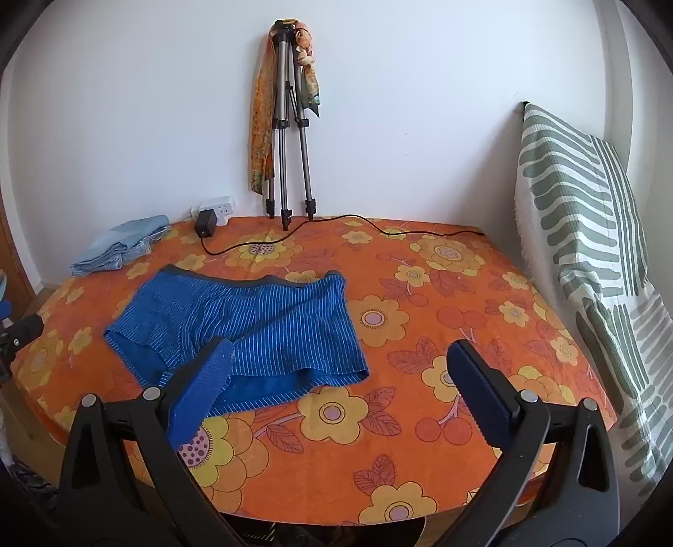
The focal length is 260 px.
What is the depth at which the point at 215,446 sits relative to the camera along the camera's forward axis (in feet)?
0.636

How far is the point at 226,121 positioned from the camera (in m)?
0.542

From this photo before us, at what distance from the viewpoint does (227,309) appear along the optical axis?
35.3cm

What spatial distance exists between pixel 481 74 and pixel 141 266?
0.969 meters

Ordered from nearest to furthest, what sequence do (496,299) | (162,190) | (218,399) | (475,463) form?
(475,463) < (218,399) < (496,299) < (162,190)

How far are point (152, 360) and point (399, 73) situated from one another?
745 mm

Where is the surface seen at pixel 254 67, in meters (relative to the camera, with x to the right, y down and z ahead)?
(-0.206, -0.483, 0.472)

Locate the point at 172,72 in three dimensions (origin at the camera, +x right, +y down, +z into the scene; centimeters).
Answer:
(-44.9, -52.4, 44.2)

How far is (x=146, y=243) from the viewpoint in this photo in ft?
1.665

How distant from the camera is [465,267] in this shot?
500 mm

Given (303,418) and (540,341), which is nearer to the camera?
(303,418)

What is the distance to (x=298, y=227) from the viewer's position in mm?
615

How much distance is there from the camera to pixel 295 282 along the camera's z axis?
1.442 feet

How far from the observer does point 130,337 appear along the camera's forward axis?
291 mm

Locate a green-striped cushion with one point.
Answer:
[589, 236]

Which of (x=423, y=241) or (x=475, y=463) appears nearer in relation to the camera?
(x=475, y=463)

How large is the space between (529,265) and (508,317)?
0.701 ft

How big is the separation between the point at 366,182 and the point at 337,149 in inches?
4.56
